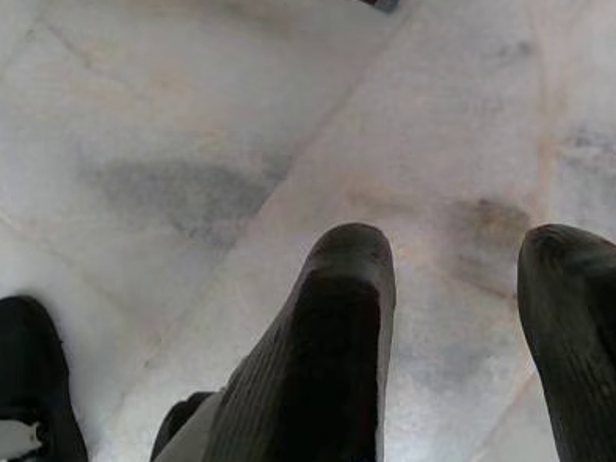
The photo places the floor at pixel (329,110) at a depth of 26.3 in.
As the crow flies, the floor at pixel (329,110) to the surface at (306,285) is 24.0 in.
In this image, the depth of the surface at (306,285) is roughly 3.0 in.
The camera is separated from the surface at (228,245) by 26.4 in.
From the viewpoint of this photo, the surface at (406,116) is 26.0 in away.
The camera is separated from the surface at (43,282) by 27.1 in.
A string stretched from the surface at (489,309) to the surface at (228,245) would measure 11.0 in.
